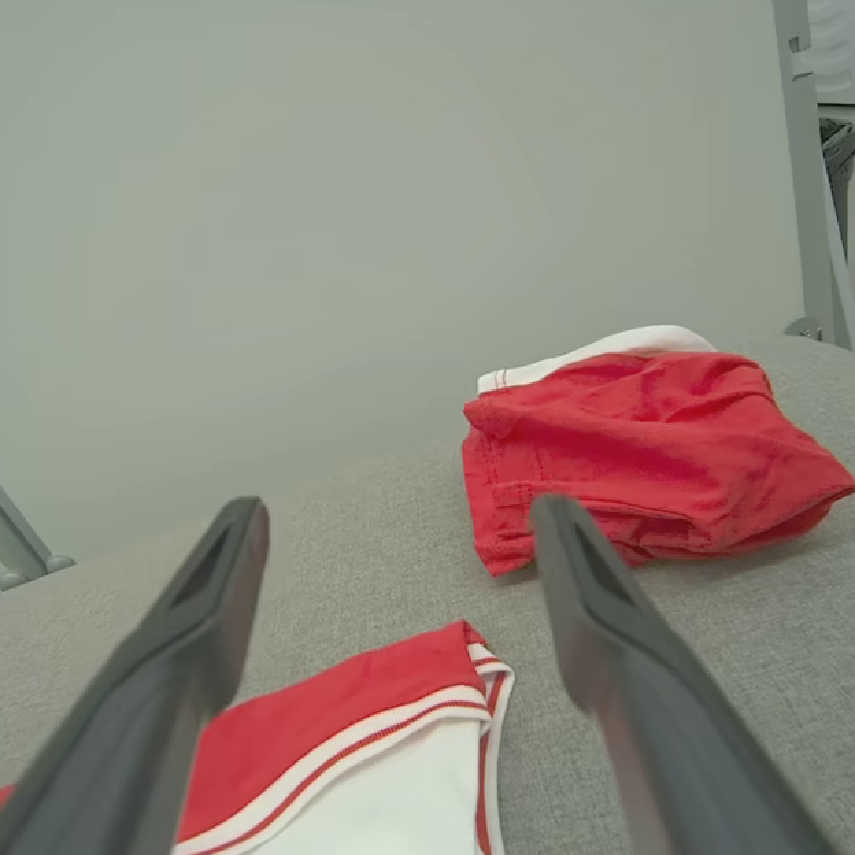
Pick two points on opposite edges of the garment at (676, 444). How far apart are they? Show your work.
Physical span ≈ 14.6 cm
Endpoints: (463, 465), (801, 432)
Apparent span = √((801 - 463)² + (465 - 432)²) = 340 px
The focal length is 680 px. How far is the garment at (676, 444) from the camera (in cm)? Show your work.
Distance from the camera = focal length · physical span / apparent span = 680 · 14.6 / 340 = 29.2 cm
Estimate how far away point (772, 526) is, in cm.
26.6
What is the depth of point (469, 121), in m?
0.596
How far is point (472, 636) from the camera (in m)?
0.271
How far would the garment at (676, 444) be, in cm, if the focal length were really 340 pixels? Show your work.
Distance from the camera = focal length · physical span / apparent span = 340 · 14.6 / 340 = 14.6 cm
